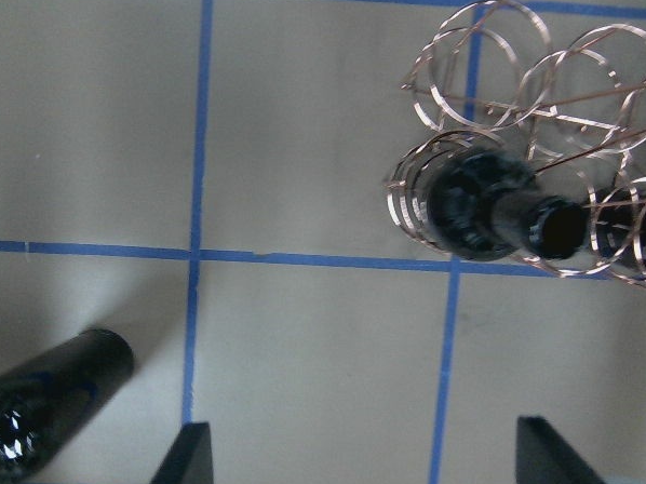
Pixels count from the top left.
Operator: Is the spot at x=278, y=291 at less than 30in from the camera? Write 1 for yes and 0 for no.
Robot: 1
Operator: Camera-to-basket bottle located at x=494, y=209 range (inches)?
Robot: 10.1in.
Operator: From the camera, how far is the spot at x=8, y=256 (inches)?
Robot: It's roughly 18.2in from the lens.
